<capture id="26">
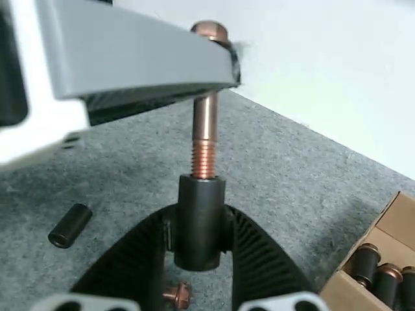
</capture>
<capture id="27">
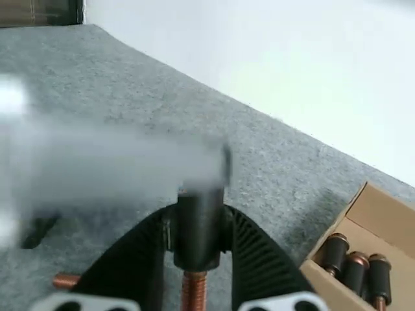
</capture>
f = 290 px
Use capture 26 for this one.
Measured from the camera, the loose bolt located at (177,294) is 7.9 inches away.
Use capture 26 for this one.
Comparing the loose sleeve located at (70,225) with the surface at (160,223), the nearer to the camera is the surface at (160,223).
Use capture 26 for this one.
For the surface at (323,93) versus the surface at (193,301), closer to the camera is the surface at (193,301).
